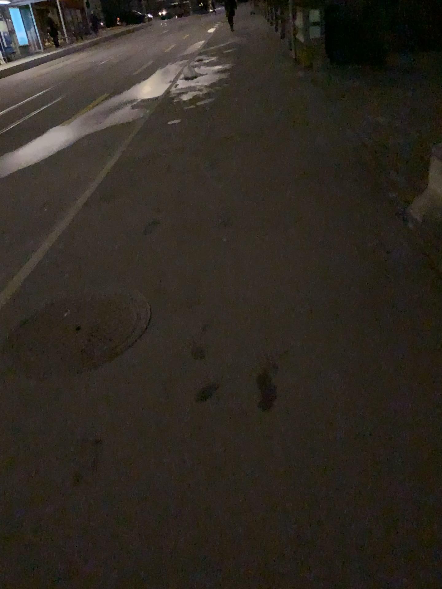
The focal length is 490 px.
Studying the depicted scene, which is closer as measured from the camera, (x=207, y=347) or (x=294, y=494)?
(x=294, y=494)

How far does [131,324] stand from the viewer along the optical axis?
244 cm

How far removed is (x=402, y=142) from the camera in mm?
4270

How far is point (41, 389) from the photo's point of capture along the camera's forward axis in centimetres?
212

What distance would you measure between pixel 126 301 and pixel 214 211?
1.21m

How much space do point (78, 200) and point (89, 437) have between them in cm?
313

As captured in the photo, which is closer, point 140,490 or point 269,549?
point 269,549

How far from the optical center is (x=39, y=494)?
1.62 metres

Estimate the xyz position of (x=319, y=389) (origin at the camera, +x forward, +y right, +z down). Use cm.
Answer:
(184, 38, 38)

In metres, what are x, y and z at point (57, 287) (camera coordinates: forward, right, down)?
(2.93, -0.97, 0.00)

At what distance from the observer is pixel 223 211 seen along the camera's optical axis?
3537 mm

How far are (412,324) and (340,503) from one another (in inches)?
36.4

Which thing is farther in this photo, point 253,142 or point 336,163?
point 253,142

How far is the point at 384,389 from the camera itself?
178 centimetres

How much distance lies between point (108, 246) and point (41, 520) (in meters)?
2.07

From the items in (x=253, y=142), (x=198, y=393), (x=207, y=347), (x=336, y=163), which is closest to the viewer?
(x=198, y=393)

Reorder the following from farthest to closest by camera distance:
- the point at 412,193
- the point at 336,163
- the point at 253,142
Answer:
the point at 253,142
the point at 336,163
the point at 412,193

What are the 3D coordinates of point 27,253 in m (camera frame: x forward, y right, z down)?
(3.70, -1.46, -0.27)

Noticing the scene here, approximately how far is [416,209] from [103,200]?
255 cm

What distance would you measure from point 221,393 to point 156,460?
366 mm

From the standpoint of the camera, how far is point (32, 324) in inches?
103

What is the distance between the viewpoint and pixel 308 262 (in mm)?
2682

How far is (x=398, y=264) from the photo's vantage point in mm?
2506
